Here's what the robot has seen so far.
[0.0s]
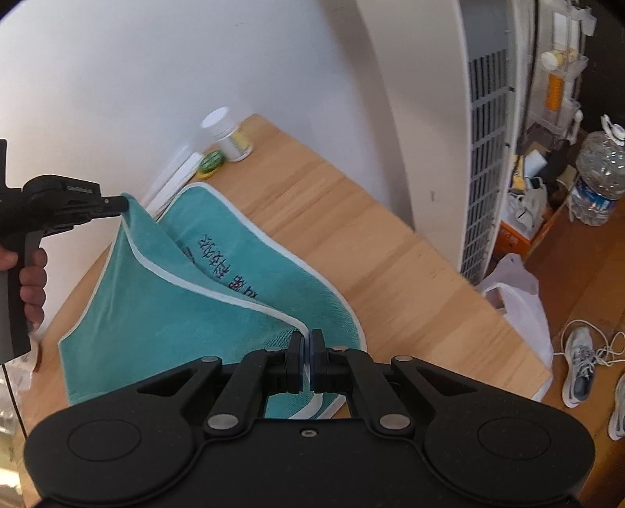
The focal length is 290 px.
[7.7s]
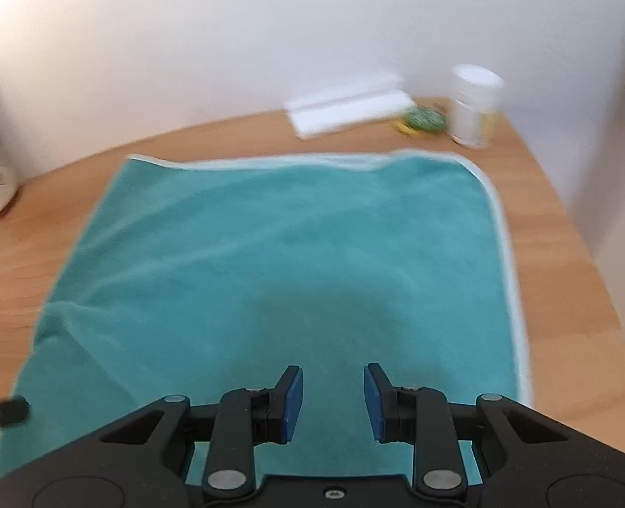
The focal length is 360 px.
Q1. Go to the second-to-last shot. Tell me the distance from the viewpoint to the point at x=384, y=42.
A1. 29.5 cm.

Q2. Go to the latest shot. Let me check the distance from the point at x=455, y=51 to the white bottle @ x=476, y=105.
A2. 8.1 cm.

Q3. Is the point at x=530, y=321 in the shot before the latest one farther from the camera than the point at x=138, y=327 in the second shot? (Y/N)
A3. Y.

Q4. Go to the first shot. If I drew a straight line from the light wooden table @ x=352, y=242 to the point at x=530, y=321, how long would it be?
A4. 63.3 cm.

